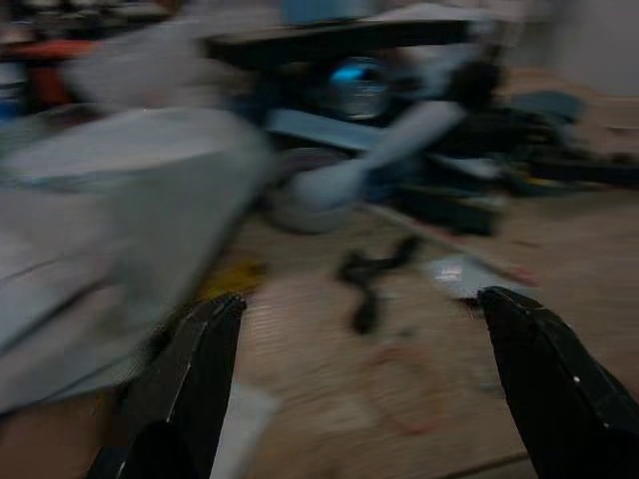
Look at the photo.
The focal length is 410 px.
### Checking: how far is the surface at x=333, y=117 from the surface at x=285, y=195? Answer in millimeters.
Approximately 91mm.

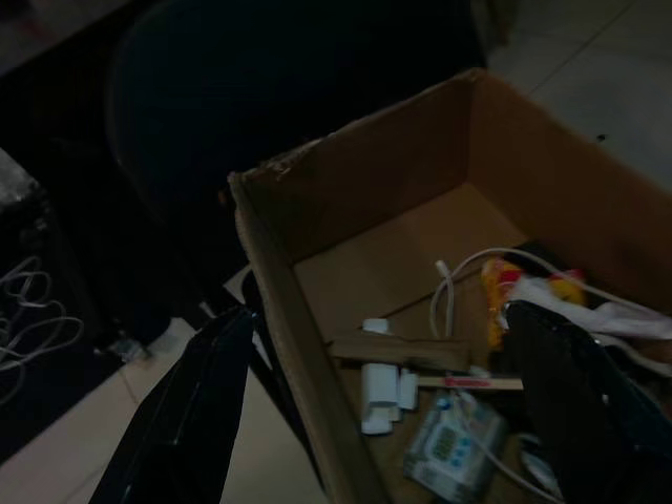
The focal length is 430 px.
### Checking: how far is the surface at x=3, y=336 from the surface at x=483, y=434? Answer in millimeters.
Approximately 1333mm.

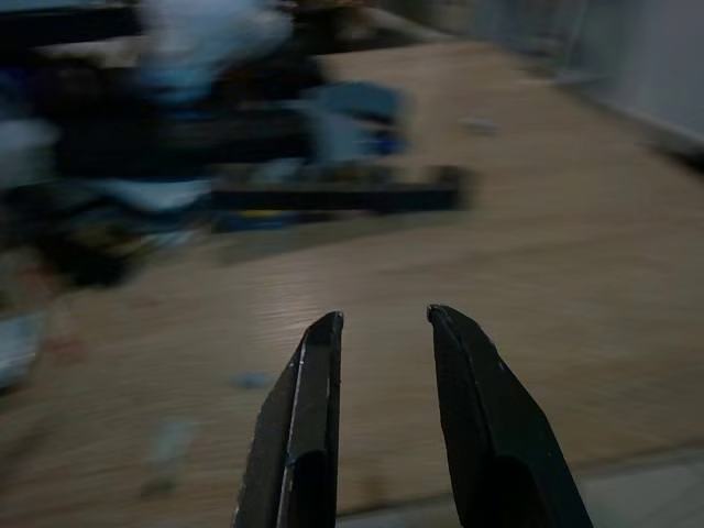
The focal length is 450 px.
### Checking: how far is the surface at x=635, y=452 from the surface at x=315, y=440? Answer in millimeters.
Approximately 165mm.

